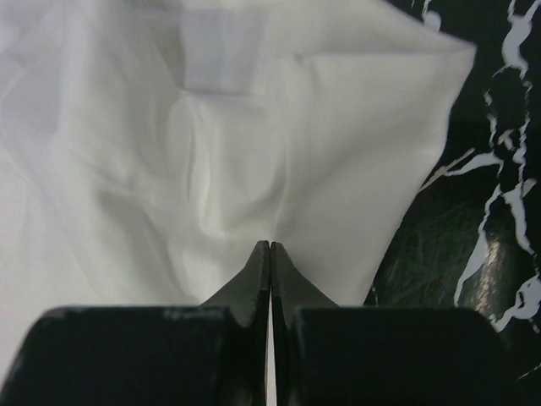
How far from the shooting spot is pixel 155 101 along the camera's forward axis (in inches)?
5.91

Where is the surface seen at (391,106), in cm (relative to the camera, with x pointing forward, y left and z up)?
(13.5, -4.8, 4.1)

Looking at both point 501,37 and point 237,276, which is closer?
point 237,276

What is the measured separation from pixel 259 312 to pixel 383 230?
0.091 m

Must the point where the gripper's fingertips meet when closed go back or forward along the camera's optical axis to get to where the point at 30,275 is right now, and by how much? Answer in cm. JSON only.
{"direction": "forward", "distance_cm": 3.1}

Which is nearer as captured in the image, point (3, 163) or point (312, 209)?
point (312, 209)

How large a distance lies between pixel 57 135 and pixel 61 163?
13 mm

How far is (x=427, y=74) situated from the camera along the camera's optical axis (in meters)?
0.132

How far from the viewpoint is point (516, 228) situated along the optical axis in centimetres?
14.2

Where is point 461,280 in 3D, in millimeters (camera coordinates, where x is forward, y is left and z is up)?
(149, -85, -33)

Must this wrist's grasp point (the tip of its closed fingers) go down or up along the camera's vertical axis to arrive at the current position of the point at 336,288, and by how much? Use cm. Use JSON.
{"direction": "down", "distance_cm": 1.9}

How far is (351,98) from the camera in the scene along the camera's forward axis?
0.446 ft

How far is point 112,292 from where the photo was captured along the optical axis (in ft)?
0.536

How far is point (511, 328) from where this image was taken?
0.486 feet

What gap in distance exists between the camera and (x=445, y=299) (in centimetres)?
15.2

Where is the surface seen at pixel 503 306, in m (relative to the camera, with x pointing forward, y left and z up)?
(0.147, -0.103, -0.045)

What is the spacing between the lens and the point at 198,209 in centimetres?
15.3

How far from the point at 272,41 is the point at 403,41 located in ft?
0.180

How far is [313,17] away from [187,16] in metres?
0.057

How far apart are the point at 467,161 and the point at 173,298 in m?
0.149

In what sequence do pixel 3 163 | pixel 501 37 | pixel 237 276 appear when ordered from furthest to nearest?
pixel 3 163 → pixel 501 37 → pixel 237 276

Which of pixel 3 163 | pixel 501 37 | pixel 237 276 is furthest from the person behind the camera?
pixel 3 163

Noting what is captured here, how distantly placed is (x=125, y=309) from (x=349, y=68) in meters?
0.130

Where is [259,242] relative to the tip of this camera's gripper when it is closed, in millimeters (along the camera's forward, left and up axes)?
(-3, 5, 4)

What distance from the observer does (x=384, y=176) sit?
143mm

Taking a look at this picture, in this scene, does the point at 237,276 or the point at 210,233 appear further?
the point at 210,233

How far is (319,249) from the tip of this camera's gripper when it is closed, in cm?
2.3
